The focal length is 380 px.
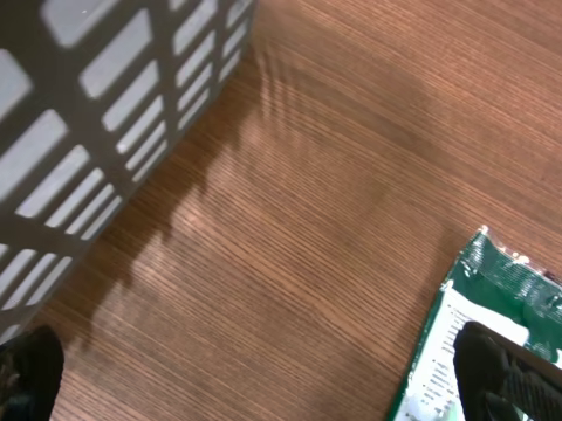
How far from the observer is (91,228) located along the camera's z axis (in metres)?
0.173

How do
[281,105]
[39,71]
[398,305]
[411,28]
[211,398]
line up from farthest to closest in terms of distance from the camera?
[411,28] → [281,105] → [398,305] → [211,398] → [39,71]

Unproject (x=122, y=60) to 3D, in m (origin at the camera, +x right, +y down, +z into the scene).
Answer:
(-0.044, -0.042, 0.104)

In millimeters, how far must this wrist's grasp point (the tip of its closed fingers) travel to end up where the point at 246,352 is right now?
135

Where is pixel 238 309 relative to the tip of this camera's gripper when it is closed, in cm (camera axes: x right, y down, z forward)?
(-2.0, 2.5, 13.0)

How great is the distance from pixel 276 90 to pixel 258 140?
4.1 centimetres

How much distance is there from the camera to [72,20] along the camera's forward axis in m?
0.077

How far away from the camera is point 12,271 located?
0.124 meters

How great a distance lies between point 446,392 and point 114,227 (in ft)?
0.716

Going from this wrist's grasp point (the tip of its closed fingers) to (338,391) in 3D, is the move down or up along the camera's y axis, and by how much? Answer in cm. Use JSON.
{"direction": "down", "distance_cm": 7.1}

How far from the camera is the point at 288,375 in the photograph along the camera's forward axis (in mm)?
220

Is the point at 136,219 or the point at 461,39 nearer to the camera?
the point at 136,219

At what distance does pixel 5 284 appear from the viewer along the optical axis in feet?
0.408

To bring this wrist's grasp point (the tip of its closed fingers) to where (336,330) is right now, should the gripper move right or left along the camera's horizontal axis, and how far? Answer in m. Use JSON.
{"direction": "right", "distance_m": 0.039}

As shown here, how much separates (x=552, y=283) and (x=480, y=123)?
0.119 meters

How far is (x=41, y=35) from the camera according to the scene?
7.1cm

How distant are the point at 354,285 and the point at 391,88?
14.7 cm

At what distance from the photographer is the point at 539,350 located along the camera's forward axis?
0.228 metres

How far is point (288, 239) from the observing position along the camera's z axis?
241mm

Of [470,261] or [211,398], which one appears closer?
[211,398]

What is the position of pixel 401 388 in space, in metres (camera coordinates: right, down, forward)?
(0.070, 0.104, 0.225)

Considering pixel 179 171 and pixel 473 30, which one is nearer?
pixel 179 171

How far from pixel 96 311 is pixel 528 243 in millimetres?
280

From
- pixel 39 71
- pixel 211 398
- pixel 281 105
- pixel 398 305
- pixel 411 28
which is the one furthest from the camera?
pixel 411 28

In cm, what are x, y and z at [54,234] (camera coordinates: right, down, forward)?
(-8.5, 0.9, 13.7)

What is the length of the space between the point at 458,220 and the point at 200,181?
17.3 centimetres

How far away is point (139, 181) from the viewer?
196 mm
